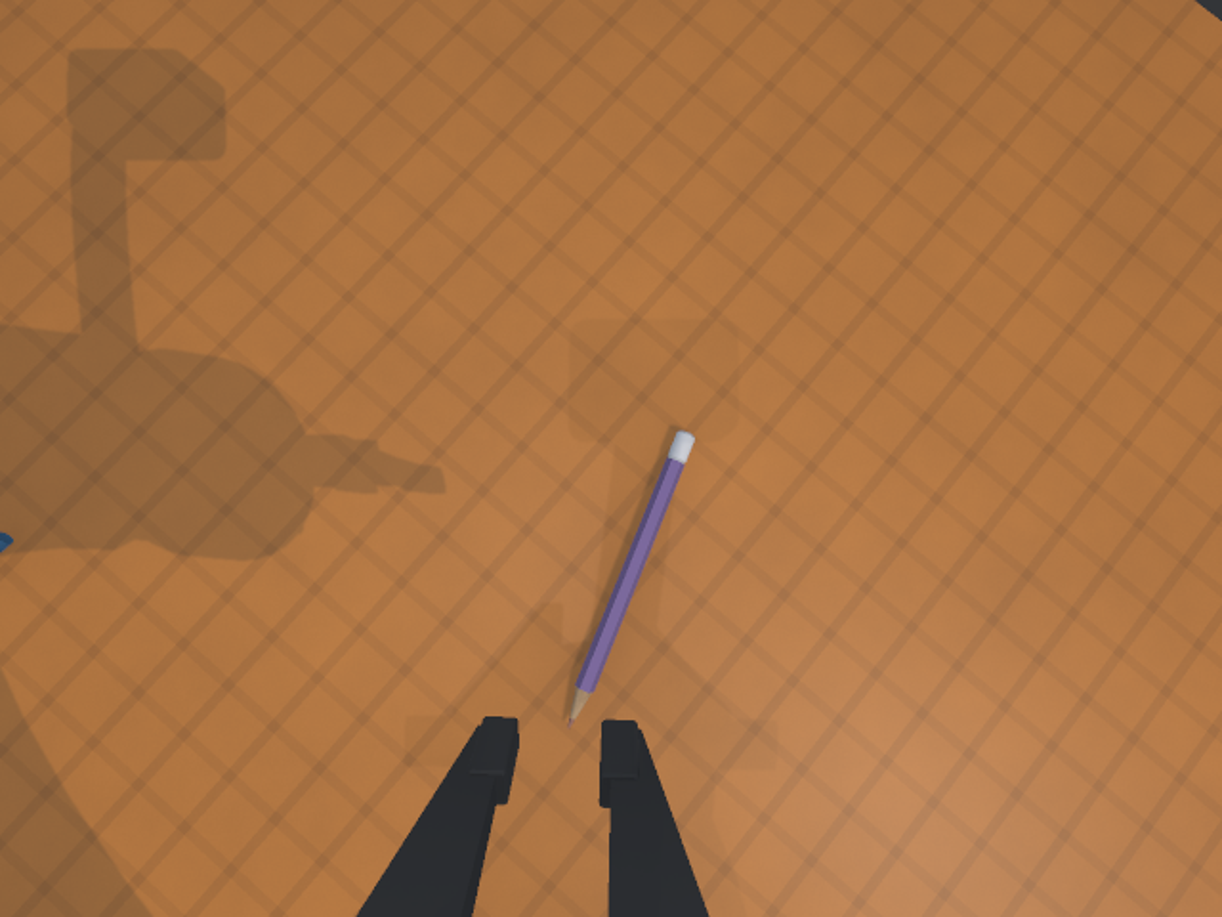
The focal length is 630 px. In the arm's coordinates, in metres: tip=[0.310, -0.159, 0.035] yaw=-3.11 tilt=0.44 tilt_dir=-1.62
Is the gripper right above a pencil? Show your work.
Pencil: pixel (631, 572)
Spot straight below the gripper: (573, 638)
Offset right in the picture ≈ 0.020 m
Offset up in the picture ≈ 0.025 m
Picture right, in the arm's axes = (cos(yaw), sin(yaw)) = (cos(-3.11), sin(-3.11)) = (-1.000, -0.032)
Picture up, in the arm's axes = (-sin(yaw), cos(yaw)) = (0.032, -1.000)
Move = offset right × picture right + offset up × picture up = 0.020 × (-1.000, -0.032) + 0.025 × (0.032, -1.000) = (-0.019, -0.026) m
Goal = tip + move = (0.310, -0.159) + (-0.019, -0.026) = (0.291, -0.185) m
Length of the move = √((-0.019)² + (-0.026)²) = 0.032 m
Lined up (within 0.02 m)? 0.032 ≥ 0.02, so no
